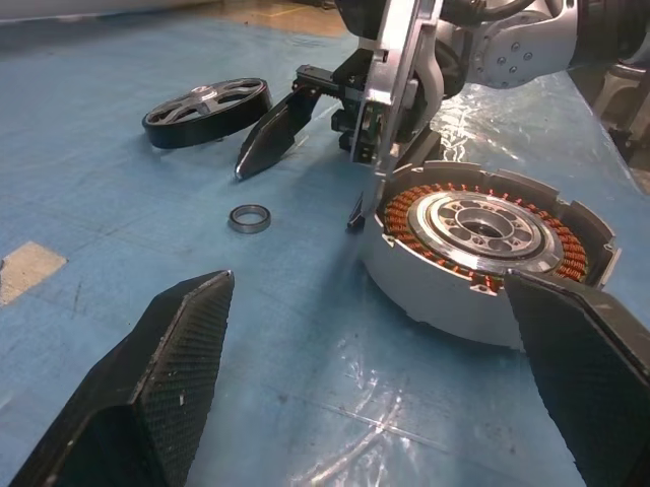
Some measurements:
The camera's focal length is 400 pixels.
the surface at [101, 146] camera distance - 24.8 centimeters.
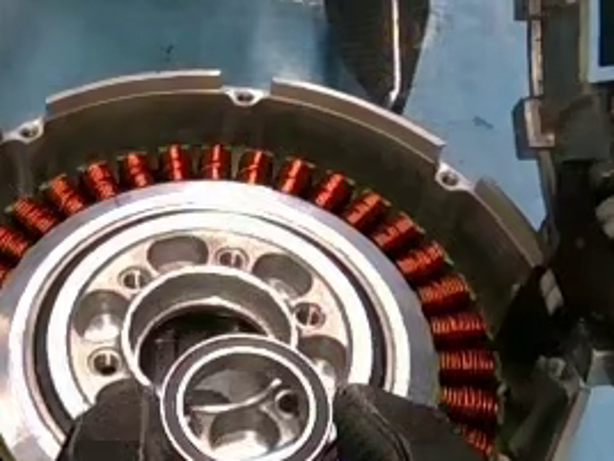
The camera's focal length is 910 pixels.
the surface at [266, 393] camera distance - 11.0 centimeters.
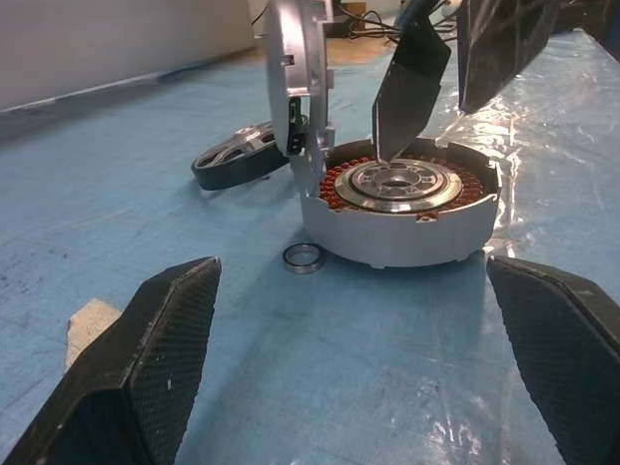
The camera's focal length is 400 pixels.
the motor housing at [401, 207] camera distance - 16.4 centimeters.
